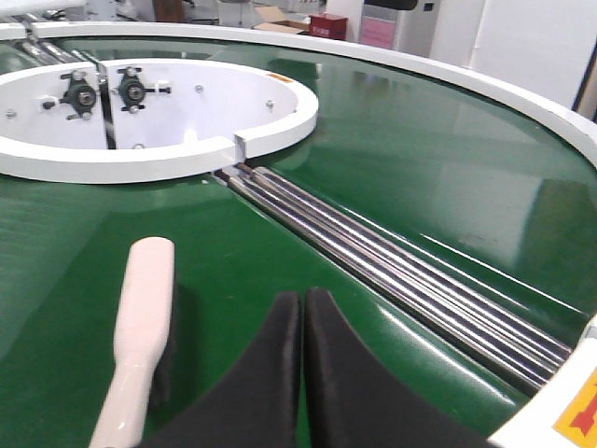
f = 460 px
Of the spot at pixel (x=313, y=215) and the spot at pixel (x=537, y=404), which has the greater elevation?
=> the spot at pixel (x=537, y=404)
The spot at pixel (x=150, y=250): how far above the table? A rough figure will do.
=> approx. 57 mm
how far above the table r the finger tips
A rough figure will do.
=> approx. 214 mm
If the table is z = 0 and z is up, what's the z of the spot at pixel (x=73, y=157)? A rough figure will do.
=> approx. 40 mm
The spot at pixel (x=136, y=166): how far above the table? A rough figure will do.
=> approx. 30 mm
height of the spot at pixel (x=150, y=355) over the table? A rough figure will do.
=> approx. 61 mm
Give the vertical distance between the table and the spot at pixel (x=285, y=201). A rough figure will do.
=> approx. 0 mm
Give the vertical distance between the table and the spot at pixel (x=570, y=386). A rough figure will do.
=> approx. 58 mm
